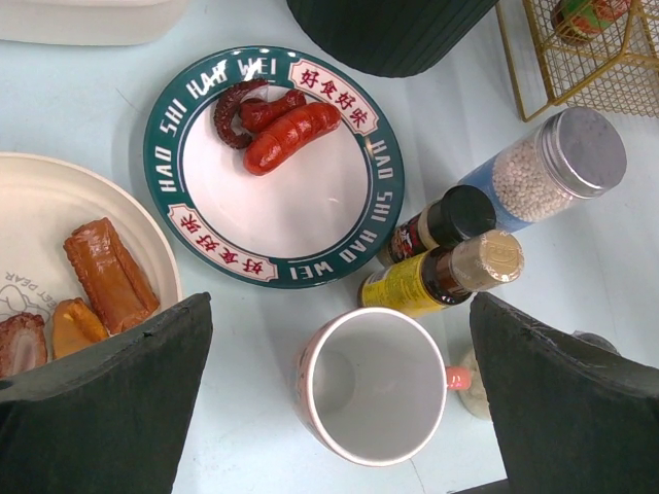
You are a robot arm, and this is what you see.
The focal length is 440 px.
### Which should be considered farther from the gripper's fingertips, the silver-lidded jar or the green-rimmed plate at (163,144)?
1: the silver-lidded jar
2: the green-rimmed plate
2

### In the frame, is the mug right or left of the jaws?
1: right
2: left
1

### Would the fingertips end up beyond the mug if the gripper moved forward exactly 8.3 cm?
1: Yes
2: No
1

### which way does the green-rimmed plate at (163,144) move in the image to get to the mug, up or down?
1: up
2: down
2

